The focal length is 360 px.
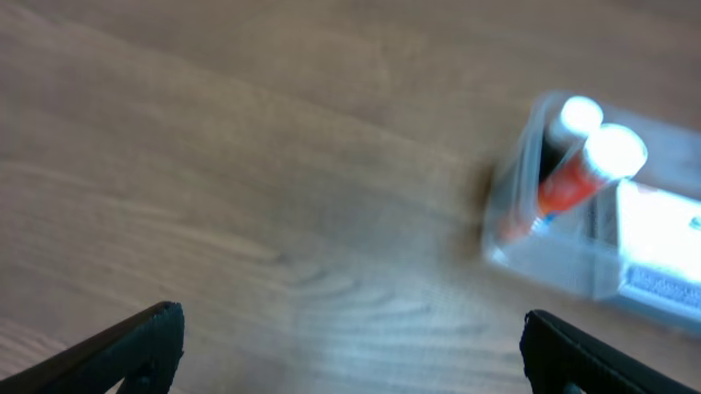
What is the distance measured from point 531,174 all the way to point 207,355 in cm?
27.6

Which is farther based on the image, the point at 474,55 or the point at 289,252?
the point at 474,55

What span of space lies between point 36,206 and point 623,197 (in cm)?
52.1

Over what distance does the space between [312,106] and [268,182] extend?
0.100m

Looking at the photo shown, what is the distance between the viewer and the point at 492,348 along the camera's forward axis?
0.292m

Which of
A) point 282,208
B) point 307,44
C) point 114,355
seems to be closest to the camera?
point 114,355

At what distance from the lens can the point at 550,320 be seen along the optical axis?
0.279 ft

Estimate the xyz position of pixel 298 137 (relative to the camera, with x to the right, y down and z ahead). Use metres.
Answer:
(-0.054, -0.061, 0.361)

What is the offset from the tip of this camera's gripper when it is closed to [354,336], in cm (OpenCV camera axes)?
(0.3, 7.8, 19.0)

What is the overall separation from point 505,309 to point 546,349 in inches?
9.70

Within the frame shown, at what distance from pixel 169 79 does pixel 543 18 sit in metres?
0.493

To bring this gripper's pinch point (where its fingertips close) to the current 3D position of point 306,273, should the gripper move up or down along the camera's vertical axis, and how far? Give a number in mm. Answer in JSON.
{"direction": "down", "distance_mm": 30}

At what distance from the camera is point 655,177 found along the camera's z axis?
1.066ft

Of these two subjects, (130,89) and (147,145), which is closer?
(147,145)

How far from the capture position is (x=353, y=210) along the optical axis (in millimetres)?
332

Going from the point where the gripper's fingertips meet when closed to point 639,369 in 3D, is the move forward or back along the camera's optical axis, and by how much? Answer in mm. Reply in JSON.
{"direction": "back", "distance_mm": 32}

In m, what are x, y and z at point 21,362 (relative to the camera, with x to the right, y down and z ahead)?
(-0.237, 0.118, 0.253)

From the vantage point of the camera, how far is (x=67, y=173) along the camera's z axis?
12.51 inches

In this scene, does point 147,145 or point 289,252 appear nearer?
point 289,252

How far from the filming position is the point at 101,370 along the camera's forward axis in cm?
6.5

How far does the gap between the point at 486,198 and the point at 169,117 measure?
32.8cm

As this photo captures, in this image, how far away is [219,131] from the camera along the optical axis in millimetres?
354

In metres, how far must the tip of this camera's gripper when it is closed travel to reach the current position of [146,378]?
0.049

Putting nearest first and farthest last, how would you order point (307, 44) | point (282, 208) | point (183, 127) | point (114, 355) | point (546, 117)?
point (114, 355) < point (546, 117) < point (282, 208) < point (183, 127) < point (307, 44)

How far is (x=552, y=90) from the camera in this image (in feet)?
1.417

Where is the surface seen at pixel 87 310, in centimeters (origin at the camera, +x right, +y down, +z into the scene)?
(-20.5, 8.7, 27.2)

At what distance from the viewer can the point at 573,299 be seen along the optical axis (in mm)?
319
